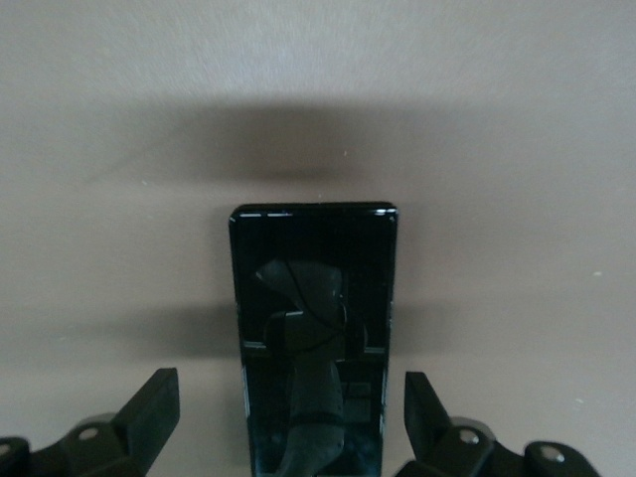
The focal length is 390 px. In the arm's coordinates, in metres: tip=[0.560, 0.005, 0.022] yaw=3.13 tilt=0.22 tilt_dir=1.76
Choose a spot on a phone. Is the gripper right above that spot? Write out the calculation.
Phone: at (314, 263)
Spot straight below the gripper: (295, 359)
Error right in the image ≈ 0.009 m
Error up in the image ≈ 0.047 m
Image right, in the arm's axes = (cos(yaw), sin(yaw)) = (cos(3.13), sin(3.13)) = (-1.000, 0.012)
Image up, in the arm's axes = (-sin(yaw), cos(yaw)) = (-0.012, -1.000)
Move = error right · image right + error up · image up = 0.009 · (-1.000, 0.012) + 0.047 · (-0.012, -1.000) = (-0.010, -0.047) m
Goal = tip + move = (0.560, 0.005) + (-0.010, -0.047) = (0.550, -0.042) m
Distance to move = √((-0.010)² + (-0.047)²) = 0.048 m
Lined up (within 0.02 m)? 0.048 ≥ 0.02, so no
